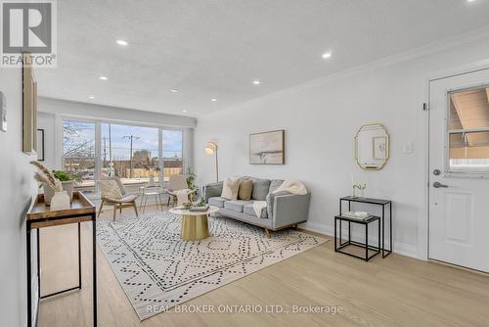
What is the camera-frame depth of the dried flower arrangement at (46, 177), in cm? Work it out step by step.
Edges: (30, 162), (62, 188)
Real span across the line of sight ≈ 27.6 cm
Apparent span = sqrt((62 - 30)^2 + (188 - 162)^2) = 41 px
Focal length ≈ 250 px
Depth = focal length * real span / apparent span = 250 * 27.6 / 41 = 168.3 cm
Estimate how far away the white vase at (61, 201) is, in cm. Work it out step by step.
Edges: (50, 201), (70, 200)
Real span across the line of sight ≈ 13.2 cm
Apparent span = sqrt((70 - 50)^2 + (201 - 200)^2) = 20 px
Depth = focal length * real span / apparent span = 250 * 13.2 / 20 = 165.0 cm
